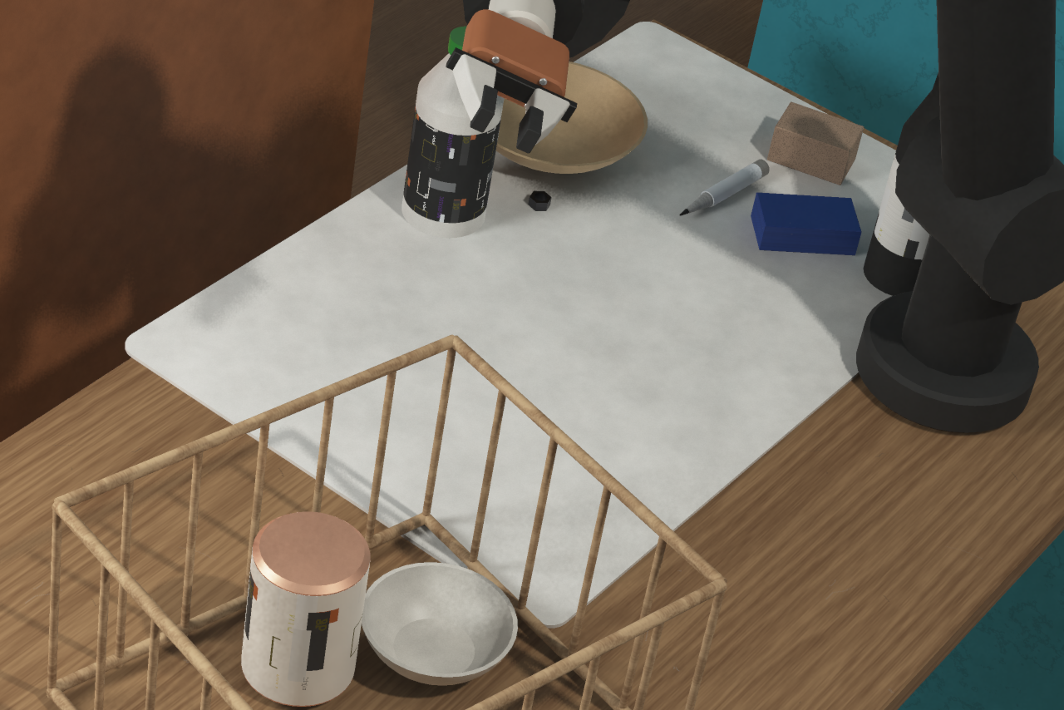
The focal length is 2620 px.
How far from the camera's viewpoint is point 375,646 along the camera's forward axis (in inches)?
66.43

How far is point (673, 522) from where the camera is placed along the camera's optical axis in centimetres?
186.5

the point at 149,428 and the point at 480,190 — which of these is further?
the point at 480,190

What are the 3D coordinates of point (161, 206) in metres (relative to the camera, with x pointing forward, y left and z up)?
(2.468, 0.349, 0.140)

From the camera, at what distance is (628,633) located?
1.534 meters

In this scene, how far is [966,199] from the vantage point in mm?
1881

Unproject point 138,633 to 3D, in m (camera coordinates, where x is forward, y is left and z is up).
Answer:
(1.715, 0.258, -0.182)

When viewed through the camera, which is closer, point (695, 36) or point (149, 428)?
point (149, 428)

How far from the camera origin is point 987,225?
186.4 cm

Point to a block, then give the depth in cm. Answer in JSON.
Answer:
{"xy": [805, 224], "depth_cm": 212.1}

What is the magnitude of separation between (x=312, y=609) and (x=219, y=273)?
1037mm

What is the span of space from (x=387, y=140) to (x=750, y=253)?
1.635m

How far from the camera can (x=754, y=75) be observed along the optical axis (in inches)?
91.62

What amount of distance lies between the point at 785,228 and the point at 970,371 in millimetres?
218

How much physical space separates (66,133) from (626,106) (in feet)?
1.615

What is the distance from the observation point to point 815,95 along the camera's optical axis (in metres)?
2.611

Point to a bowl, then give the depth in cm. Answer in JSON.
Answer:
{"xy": [438, 623], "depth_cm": 175.1}

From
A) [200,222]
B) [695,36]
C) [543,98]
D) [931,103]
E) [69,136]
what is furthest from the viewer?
[695,36]

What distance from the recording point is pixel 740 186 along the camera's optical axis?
217.7 centimetres
